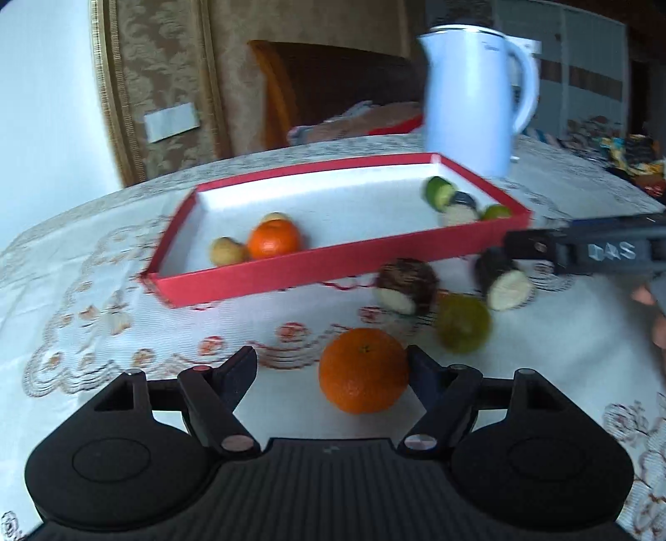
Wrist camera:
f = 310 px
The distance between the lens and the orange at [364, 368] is 4.8 in.
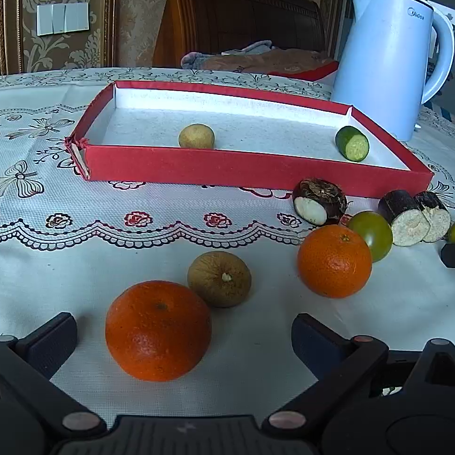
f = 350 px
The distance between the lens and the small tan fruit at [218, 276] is 6.5 in.
